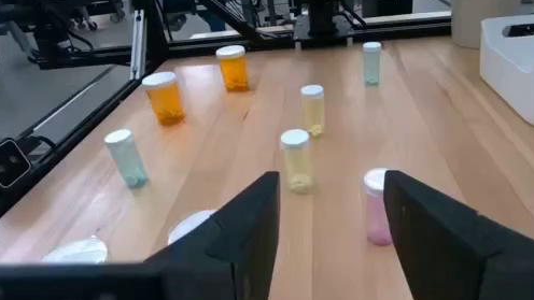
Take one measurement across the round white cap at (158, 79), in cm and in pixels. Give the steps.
Actual span ≈ 4.4 cm
Opposite edges: (142, 83), (176, 76)
Span in the image = √((176 - 142)² + (83 - 76)²) = 35 px
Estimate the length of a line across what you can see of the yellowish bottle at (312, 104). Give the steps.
Actual span ≈ 6.3 cm
Opposite edges: (311, 85), (316, 135)
Span in the image = √((316 - 311)² + (135 - 85)²) = 50 px
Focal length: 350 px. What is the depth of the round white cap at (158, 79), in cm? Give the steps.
Distance = focal length × actual span / span in the image = 350 × 4.4 / 35 = 44.0 cm
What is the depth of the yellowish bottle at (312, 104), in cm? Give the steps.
Distance = focal length × actual span / span in the image = 350 × 6.3 / 50 = 44.1 cm
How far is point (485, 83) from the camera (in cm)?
51.1
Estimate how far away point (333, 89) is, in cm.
54.4
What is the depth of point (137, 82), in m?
0.670
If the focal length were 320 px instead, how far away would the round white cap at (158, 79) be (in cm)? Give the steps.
Distance = focal length × actual span / span in the image = 320 × 4.4 / 35 = 40.2 cm
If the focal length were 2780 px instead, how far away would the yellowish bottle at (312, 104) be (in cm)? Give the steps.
Distance = focal length × actual span / span in the image = 2780 × 6.3 / 50 = 350.3 cm
